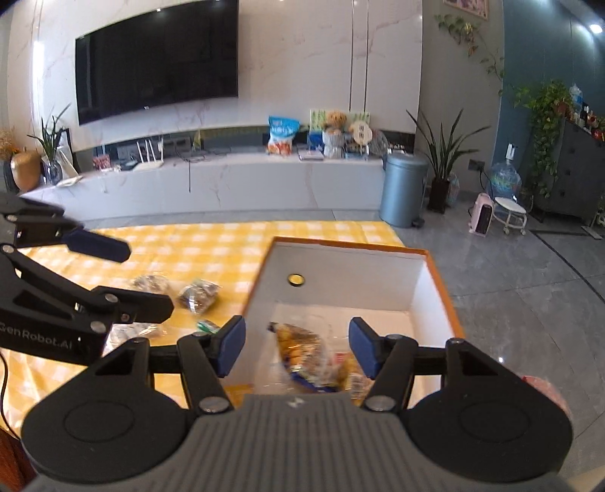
Distance of pixel (248, 80) from the lens?
(A) 1.5 m
(B) 1.0 m
(C) 2.3 m
(D) 0.7 m
Answer:
(A) 1.5 m
What's the distance to pixel (193, 136) from the camera position?
(A) 0.8 m
(B) 1.7 m
(C) 0.2 m
(D) 0.4 m
Answer:
(B) 1.7 m
Q: distance between pixel (123, 125) and pixel (223, 45)?
(A) 0.9 m
(B) 0.5 m
Answer:
(A) 0.9 m
what's the gap in depth from pixel (228, 229) to pixel (401, 43)
(A) 1.3 m
(B) 0.7 m
(C) 2.4 m
(D) 4.4 m
Answer:
(B) 0.7 m
Which of these is closer to the viewer: pixel (143, 125) or pixel (223, 45)?
(A) pixel (223, 45)
(B) pixel (143, 125)
Answer:
(A) pixel (223, 45)
depth from camera for pixel (123, 125)
(A) 1.6 m
(B) 0.8 m
(C) 0.5 m
Answer:
(A) 1.6 m
